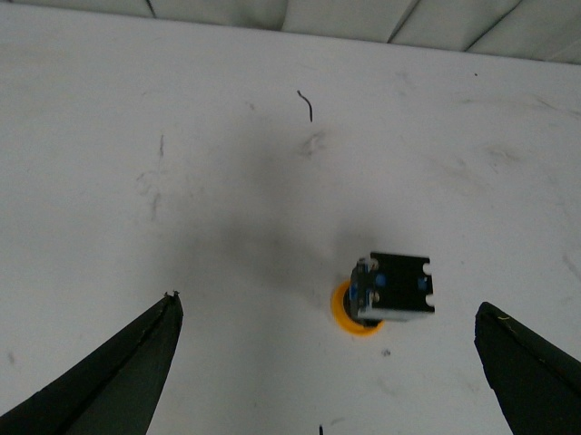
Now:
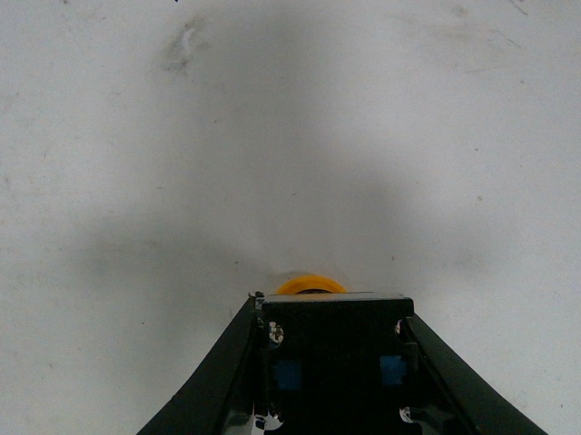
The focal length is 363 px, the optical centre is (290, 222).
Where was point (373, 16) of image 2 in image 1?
[414, 154]
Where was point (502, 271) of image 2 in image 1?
[471, 305]
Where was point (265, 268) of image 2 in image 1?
[337, 270]
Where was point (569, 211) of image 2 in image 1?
[512, 281]
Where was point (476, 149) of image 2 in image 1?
[463, 235]
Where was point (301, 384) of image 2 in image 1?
[383, 284]
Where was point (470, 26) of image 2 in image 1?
[466, 171]
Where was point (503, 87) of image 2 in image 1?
[481, 206]
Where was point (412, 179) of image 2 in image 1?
[425, 242]
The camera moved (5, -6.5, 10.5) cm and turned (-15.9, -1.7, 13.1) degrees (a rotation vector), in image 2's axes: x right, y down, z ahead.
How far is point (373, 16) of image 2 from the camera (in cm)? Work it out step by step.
Same point in image 1: (414, 154)
Lens distortion: small
With the camera's turn undone = (414, 154) rotated by (15.9, 1.7, -13.1) degrees = (407, 8)
Shift in x = 407 - 373 = 34 px
Pixels from centre = 407 - 290 = 117 px
Depth = (focal length × move right - pixels from centre × move ahead) / shift = (363 × 5 - 117 × 10.5) / 34 = (1815 - 1228.5) / 34 = 586.5 / 34 = 17.2 cm
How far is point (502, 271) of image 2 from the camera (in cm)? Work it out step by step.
Same point in image 1: (471, 305)
Lens distortion: small
With the camera's turn undone = (471, 305) rotated by (15.9, 1.7, -13.1) degrees = (486, 160)
Shift in y = 160 - 271 = -111 px
Pixels from centre = 160 - 222 = -62 px
Depth = (focal length × move down - pixels from centre × move ahead) / shift = (363 × (-6.5) - (-62) × 10.5) / (-111) = (-2359.5 - (-651)) / (-111) = -1708.5 / (-111) = 15.4 cm
